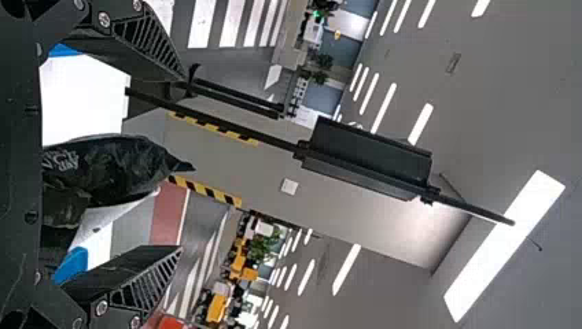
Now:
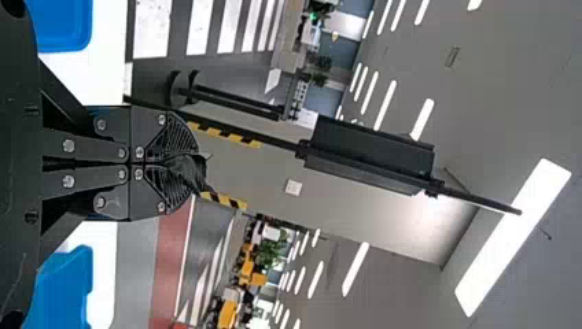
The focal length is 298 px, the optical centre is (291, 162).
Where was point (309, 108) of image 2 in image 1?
[308, 106]
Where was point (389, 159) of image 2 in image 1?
[386, 164]
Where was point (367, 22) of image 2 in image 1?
[370, 22]
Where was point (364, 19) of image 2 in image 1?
[367, 19]
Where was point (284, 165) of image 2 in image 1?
[281, 164]
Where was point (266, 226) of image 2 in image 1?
[260, 222]
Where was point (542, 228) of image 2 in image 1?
[533, 239]
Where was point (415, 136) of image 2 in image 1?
[412, 140]
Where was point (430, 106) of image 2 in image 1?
[429, 110]
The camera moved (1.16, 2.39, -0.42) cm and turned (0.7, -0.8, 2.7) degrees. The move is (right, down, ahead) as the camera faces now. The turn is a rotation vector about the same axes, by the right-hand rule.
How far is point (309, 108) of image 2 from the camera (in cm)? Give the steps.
Match in image 1: (308, 106)
Lens distortion: small
Corrected for the turn = (308, 106) rotated by (-0.7, 0.8, -2.7) degrees = (310, 109)
Parallax in x = 310 − 309 = 1 px, too small to triangulate
Estimated depth ≈ 1259.9 cm
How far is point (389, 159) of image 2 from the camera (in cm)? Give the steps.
Match in image 1: (386, 164)
Lens distortion: small
Corrected for the turn = (386, 164) rotated by (-0.7, 0.8, -2.7) degrees = (391, 163)
Parallax in y = 163 − 159 = 4 px, too small to triangulate
Estimated depth ≈ 168.7 cm
